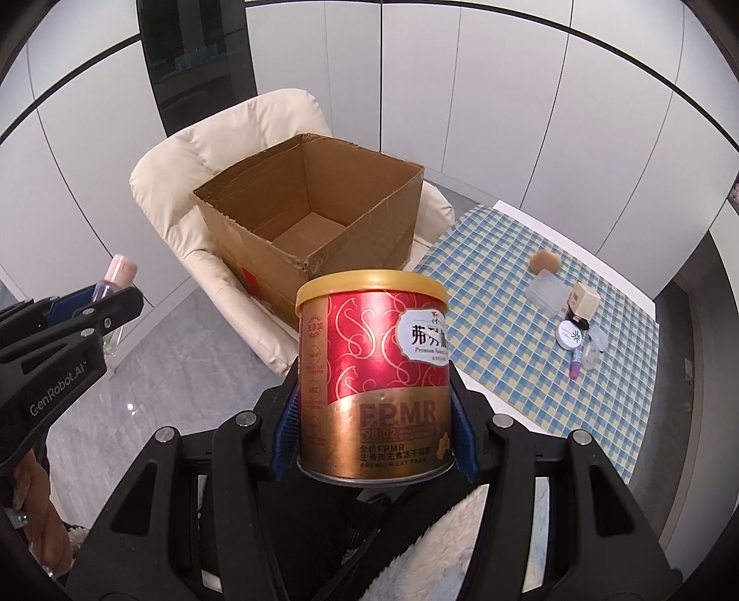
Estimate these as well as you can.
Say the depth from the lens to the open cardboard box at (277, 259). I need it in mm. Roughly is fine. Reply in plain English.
The depth of the open cardboard box at (277, 259) is 328 mm.
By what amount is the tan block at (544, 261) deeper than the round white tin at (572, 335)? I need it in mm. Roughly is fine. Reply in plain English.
Behind the round white tin at (572, 335), at a greater camera distance, sits the tan block at (544, 261), by 71 mm.
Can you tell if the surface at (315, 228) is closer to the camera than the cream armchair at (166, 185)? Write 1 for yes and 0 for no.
0
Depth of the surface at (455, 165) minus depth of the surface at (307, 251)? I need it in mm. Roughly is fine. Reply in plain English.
The surface at (455, 165) is more remote from the camera than the surface at (307, 251) by 742 mm.
